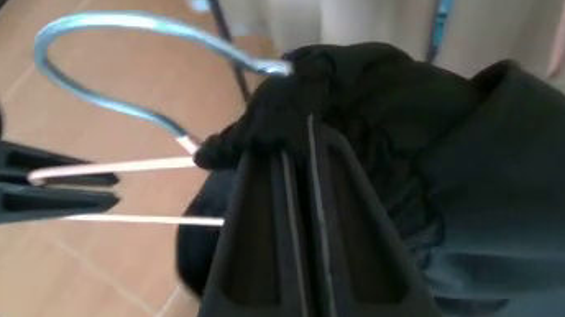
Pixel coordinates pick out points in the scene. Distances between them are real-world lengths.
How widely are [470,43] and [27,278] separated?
122.2 centimetres

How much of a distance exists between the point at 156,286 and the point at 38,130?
622 mm

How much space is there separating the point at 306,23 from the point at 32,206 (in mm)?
1154

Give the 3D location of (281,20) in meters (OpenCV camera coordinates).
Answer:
(-0.006, -0.357, 1.392)

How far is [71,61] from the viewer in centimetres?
165.2

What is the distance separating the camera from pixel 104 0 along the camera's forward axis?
5.679ft

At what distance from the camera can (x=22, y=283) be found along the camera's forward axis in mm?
1389

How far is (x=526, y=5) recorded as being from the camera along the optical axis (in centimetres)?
92.0

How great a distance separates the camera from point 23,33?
1.721 metres

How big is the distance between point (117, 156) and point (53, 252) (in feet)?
1.020

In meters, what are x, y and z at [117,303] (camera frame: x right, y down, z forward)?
(-0.423, 0.369, 1.342)

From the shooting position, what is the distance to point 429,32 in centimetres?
104.0

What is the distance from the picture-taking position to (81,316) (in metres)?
1.339

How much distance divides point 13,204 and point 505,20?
0.895m

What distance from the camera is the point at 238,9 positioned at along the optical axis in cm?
151.6

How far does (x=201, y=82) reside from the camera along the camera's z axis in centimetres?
156.6

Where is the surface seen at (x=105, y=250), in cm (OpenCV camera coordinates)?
(-47.1, 24.4, 139.6)
